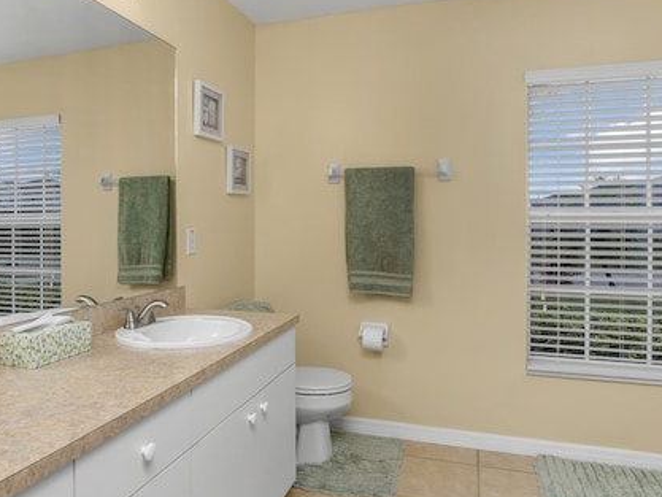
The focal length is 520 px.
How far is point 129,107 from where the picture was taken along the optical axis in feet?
6.40

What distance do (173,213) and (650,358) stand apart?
2438 mm

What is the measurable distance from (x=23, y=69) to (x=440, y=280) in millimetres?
2229

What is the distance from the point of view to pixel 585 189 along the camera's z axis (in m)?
2.75

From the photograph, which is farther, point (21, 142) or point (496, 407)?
point (496, 407)

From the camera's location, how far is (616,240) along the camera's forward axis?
9.01ft

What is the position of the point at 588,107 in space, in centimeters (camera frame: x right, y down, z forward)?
(131, -73, 272)

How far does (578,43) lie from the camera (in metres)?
2.69

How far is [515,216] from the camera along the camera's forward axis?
9.24 feet

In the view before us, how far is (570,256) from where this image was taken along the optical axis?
9.22 ft

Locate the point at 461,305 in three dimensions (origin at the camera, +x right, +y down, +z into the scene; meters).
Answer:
(0.70, 0.31, 2.93)

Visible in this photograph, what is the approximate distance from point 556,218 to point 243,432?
1950mm

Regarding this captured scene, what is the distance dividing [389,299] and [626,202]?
1.29 metres

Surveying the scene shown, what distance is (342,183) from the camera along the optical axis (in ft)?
9.94

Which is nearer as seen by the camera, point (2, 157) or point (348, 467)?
point (2, 157)

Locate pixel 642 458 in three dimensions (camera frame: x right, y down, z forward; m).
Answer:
(1.52, 1.02, 2.75)

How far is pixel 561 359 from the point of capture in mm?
2859

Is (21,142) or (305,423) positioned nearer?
(21,142)

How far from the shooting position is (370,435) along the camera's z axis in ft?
10.1

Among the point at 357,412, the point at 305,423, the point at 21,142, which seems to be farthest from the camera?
the point at 357,412

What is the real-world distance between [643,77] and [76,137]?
2.61 meters

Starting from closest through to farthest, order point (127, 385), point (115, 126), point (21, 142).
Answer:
1. point (127, 385)
2. point (21, 142)
3. point (115, 126)

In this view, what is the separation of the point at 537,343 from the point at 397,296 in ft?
2.52
